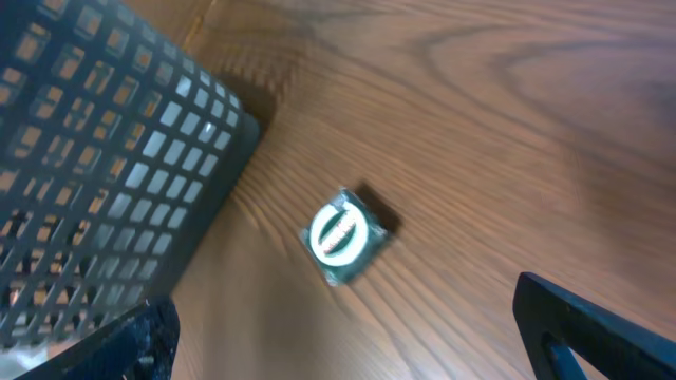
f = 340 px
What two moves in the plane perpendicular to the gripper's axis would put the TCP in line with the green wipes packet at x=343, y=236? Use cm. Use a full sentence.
It's 1 centimeter right and 9 centimeters down in the gripper's frame.
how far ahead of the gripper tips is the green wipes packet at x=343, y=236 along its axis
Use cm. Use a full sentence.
The axial distance from the jaws to the green wipes packet at x=343, y=236 is 18 centimeters.
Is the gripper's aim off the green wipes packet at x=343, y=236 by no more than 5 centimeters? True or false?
False.
